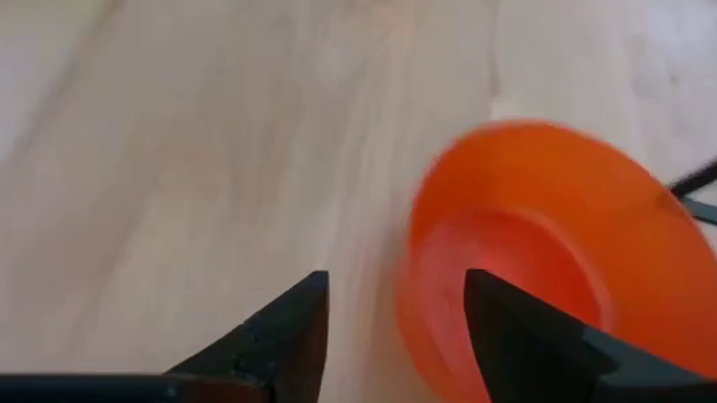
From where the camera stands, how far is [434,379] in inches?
5.59

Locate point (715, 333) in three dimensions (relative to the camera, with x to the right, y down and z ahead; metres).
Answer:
(0.118, 0.044, 0.141)

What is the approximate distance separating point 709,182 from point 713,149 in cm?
4.9

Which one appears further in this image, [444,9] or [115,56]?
[444,9]

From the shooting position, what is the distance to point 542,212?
18.3 cm

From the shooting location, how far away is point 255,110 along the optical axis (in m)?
0.18

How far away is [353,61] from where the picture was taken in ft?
0.68

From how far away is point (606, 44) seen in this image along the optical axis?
26.3cm

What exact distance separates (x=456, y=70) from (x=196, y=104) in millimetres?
127

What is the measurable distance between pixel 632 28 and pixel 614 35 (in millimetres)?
21

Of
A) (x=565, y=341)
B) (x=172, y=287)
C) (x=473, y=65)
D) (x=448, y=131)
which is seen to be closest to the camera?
(x=565, y=341)

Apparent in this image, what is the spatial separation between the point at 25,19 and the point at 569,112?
0.830ft

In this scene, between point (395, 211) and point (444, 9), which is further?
point (444, 9)

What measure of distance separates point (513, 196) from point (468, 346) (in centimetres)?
6.5

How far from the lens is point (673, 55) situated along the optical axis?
10.81 inches

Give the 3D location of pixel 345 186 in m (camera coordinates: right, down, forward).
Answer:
(-0.005, -0.006, 0.175)

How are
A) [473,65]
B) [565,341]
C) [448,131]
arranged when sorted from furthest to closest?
[473,65], [448,131], [565,341]

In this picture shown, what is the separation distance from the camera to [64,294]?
13.3 centimetres

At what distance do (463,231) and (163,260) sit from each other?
0.373 ft

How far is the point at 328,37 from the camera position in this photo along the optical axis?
210 millimetres

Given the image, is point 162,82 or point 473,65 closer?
point 162,82

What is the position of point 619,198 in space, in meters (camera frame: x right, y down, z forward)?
(0.101, -0.001, 0.167)

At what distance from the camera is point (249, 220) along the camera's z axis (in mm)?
159
